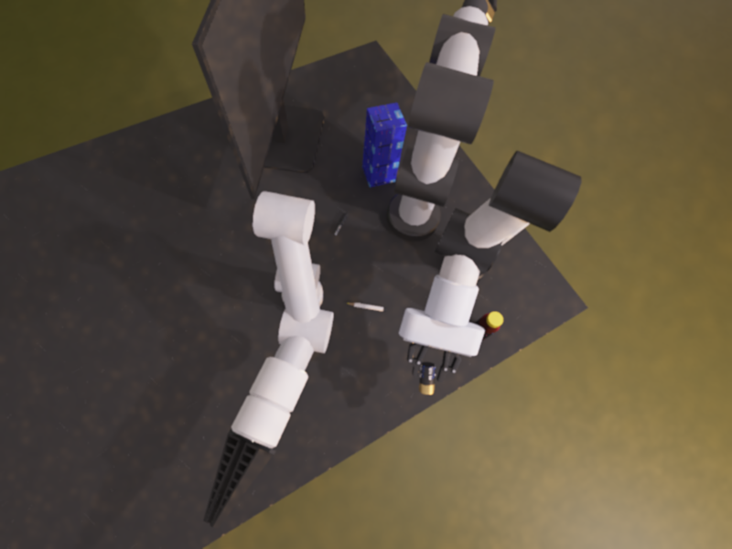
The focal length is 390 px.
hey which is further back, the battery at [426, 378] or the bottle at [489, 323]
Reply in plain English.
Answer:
Of the two, the battery at [426, 378] and the bottle at [489, 323], the farther is the bottle.
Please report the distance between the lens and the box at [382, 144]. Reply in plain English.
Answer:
In camera coordinates, the box at [382, 144] has a depth of 35.5 inches.
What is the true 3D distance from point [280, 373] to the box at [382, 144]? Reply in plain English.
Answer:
The straight-line distance between point [280, 373] and the box at [382, 144] is 22.4 inches.
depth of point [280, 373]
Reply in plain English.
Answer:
Along the camera's viewing axis, point [280, 373] is 23.5 inches out.
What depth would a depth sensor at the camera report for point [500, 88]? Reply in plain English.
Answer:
From the viewpoint of this photo, point [500, 88] is 92.2 inches away.
